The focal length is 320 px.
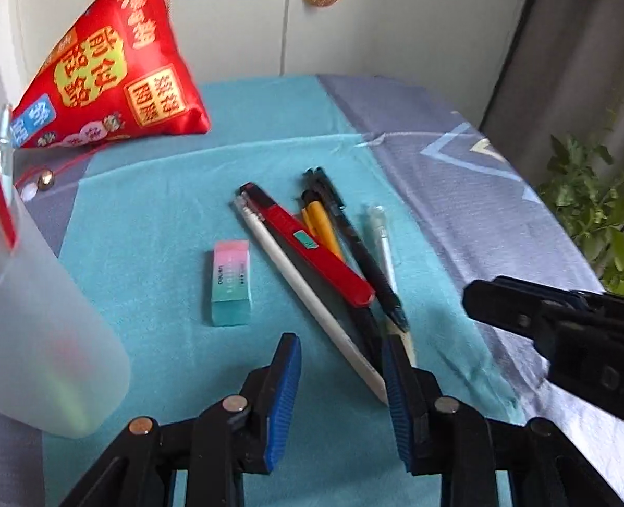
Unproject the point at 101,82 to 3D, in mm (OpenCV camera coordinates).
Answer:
(-171, -134, 186)

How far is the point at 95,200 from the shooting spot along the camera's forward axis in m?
0.205

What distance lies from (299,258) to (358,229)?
4.5cm

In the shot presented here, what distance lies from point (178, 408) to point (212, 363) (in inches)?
1.10

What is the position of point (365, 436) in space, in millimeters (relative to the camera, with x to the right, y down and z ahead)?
(22, 79, 121)

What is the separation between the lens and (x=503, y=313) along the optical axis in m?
0.113

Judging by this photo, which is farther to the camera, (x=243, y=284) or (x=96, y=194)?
(x=96, y=194)

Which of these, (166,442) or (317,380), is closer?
(166,442)

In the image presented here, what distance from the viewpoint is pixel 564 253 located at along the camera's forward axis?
0.661ft

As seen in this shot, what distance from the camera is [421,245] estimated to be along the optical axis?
0.640 ft

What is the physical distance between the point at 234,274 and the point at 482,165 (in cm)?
24.4

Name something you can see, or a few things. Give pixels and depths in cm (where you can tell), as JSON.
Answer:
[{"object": "pink-and-green eraser", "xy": [231, 282], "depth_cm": 15.7}, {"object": "white pencil", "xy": [303, 287], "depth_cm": 16.4}, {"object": "clear-capped white pen", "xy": [381, 240]}, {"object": "red satin pouch", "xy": [121, 63], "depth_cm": 18.7}, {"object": "red utility knife", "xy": [309, 245], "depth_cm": 17.5}, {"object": "frosted cup", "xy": [16, 329]}]

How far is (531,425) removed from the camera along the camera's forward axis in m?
0.059

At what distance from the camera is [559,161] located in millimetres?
403

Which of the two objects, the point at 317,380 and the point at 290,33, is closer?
the point at 317,380

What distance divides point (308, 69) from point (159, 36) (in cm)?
40.7

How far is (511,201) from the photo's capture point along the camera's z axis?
23.5cm

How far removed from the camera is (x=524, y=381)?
0.443ft
